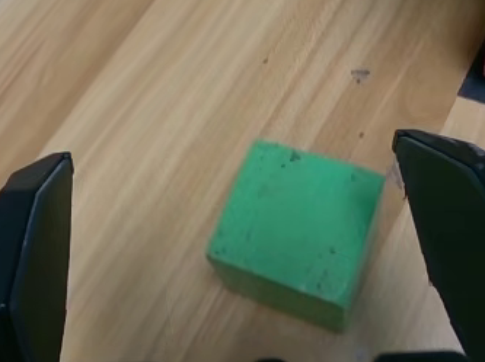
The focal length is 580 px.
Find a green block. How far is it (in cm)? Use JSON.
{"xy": [292, 236], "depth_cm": 16.9}
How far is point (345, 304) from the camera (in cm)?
15.8
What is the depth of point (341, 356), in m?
0.183
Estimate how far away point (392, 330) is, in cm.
18.3
